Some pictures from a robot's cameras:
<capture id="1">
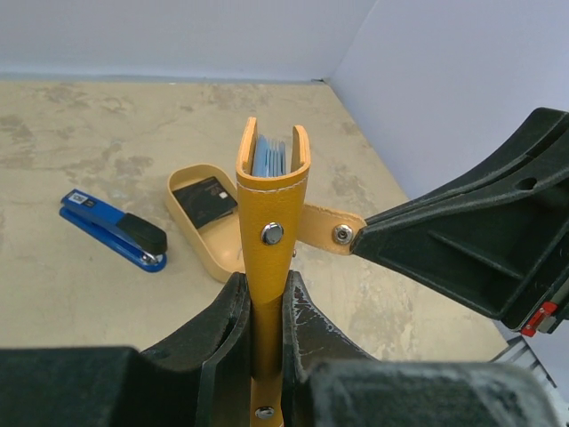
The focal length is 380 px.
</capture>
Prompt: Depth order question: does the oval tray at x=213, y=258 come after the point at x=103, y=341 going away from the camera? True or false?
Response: True

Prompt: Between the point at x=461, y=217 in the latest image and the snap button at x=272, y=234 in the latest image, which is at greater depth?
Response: The point at x=461, y=217 in the latest image

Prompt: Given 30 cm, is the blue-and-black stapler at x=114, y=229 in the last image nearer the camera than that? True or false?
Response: False

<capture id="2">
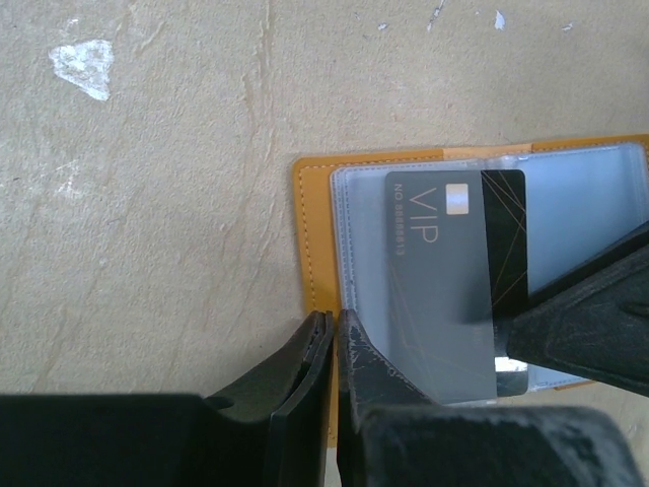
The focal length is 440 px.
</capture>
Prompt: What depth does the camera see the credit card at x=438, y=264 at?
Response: 15.5 cm

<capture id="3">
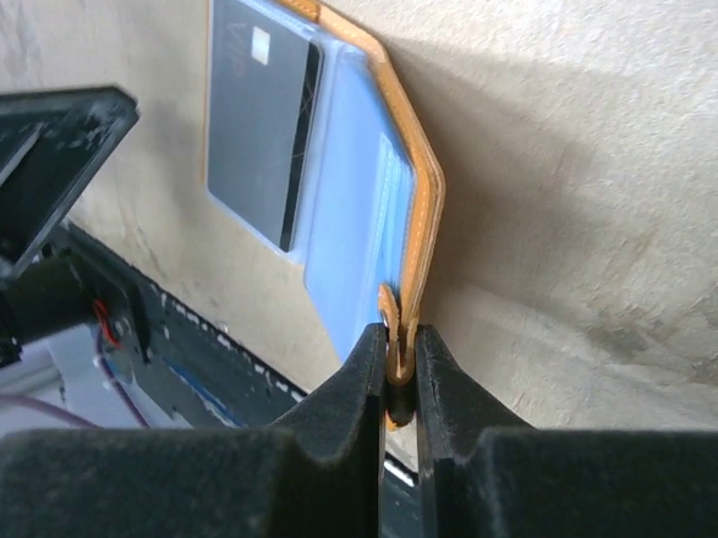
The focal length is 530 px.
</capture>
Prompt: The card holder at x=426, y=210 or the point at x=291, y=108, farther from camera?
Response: The point at x=291, y=108

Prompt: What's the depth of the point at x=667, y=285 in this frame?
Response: 12.2 cm

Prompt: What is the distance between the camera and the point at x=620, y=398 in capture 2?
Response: 20.1 cm

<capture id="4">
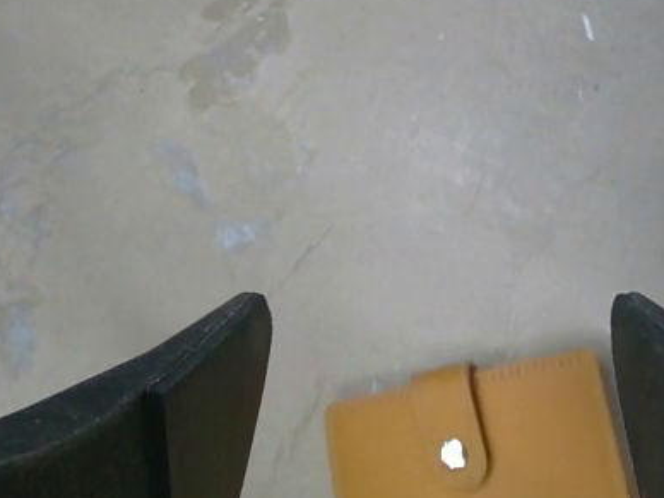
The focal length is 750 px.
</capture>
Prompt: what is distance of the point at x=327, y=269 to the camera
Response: 29.1 cm

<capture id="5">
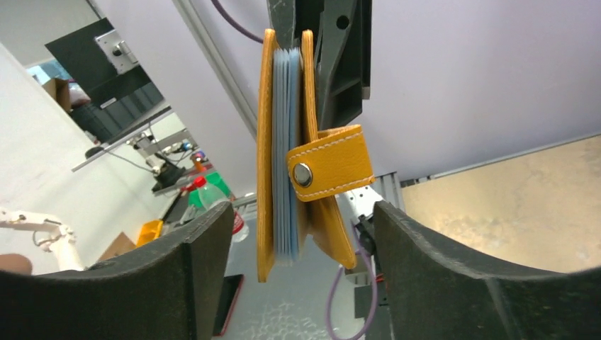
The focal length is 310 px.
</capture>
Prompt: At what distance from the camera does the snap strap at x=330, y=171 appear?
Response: 11.4 cm

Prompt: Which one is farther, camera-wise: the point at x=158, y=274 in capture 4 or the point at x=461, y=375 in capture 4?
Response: The point at x=158, y=274 in capture 4

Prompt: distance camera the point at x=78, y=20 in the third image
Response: 31.7 cm

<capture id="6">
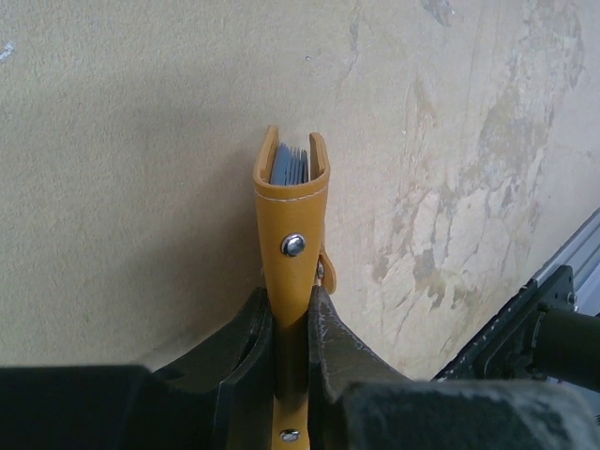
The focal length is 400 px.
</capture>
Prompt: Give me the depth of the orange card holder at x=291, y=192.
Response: 9.9 cm

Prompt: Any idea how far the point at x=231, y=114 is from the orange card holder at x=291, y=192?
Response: 8.2 cm

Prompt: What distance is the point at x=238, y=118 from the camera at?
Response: 16.9 cm

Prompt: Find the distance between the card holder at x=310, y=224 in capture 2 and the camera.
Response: 15.1 cm

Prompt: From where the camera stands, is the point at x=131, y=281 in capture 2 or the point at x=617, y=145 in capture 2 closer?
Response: The point at x=131, y=281 in capture 2

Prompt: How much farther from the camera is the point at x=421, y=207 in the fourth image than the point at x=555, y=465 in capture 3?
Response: 23.9 cm

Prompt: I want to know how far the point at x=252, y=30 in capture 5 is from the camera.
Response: 68.3 cm

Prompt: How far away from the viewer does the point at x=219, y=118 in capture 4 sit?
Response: 32.0 cm

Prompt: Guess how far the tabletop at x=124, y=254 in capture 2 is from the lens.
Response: 13.7 cm

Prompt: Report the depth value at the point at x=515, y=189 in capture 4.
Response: 25.3 cm

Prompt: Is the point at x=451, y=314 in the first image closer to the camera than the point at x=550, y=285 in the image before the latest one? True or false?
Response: False

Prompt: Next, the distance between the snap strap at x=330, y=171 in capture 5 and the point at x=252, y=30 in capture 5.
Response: 66.6 cm

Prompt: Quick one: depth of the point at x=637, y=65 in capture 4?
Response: 23.2 cm

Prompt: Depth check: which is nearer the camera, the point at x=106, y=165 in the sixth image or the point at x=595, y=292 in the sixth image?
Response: The point at x=106, y=165 in the sixth image

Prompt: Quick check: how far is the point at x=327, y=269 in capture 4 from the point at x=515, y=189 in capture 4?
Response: 8.1 cm

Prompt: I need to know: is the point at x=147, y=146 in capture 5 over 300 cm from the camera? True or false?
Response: False

